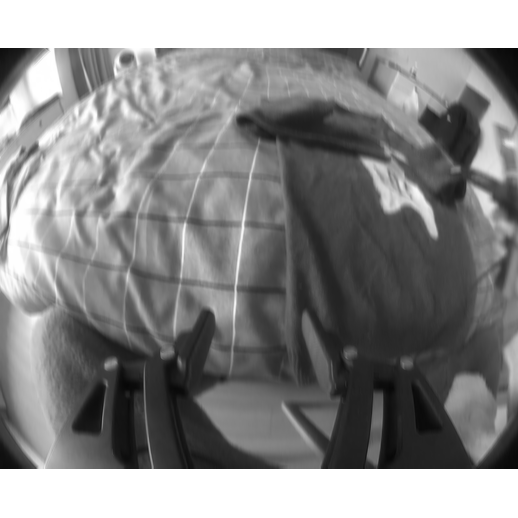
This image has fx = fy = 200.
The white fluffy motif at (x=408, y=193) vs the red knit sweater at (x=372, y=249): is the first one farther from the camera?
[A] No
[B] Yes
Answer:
B
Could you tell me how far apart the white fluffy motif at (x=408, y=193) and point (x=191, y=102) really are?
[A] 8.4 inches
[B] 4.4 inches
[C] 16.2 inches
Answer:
C
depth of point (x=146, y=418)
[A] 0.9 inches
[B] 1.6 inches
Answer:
B
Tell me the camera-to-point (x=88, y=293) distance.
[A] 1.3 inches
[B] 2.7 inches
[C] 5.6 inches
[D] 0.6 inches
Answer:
C
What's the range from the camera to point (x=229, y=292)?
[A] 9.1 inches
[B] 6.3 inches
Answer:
B
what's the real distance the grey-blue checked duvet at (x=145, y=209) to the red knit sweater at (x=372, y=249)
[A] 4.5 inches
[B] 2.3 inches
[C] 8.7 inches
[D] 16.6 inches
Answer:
C
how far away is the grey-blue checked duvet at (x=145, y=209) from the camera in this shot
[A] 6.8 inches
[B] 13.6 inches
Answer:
A
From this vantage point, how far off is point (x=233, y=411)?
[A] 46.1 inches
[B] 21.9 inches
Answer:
B
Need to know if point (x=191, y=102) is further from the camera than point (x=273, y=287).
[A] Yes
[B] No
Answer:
A
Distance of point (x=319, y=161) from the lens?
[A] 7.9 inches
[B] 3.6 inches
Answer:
A
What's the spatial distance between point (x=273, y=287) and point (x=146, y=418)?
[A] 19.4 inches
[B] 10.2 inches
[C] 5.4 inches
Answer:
C
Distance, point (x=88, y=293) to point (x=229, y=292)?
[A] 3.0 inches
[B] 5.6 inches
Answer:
B
